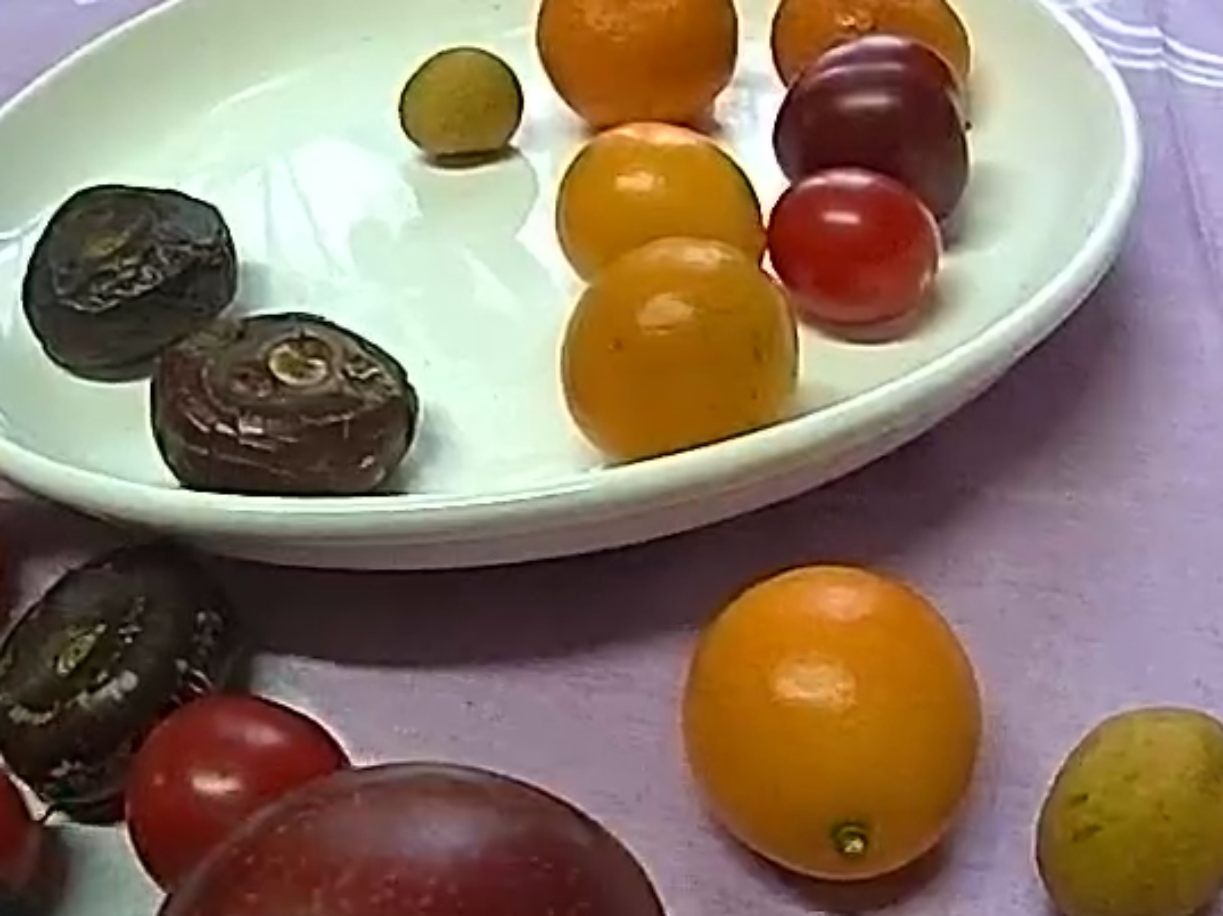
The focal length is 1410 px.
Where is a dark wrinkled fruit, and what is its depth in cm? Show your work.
Position in the image: (263, 402)
Endpoints: (153, 405), (417, 405)
Size in the image = 417 - 153 = 264 px
Actual size: about 4.2 cm
Distance = focal length * actual size / size in the image = 1410 * 4.2 / 264 = 22.4 cm
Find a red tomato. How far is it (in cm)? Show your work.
Position in the image: (210, 762)
Endpoints: (127, 829), (298, 712)
Size in the image = sqrt((298 - 127)^2 + (829 - 712)^2) = 207 px
Actual size: about 2.7 cm
Distance = focal length * actual size / size in the image = 1410 * 2.7 / 207 = 18.4 cm
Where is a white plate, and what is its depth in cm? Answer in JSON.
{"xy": [249, 94], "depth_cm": 34.9}
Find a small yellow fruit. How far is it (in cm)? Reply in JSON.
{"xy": [1148, 823], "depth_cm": 14.4}
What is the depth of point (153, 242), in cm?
26.3
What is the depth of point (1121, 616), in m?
0.188
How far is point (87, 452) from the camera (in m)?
0.254
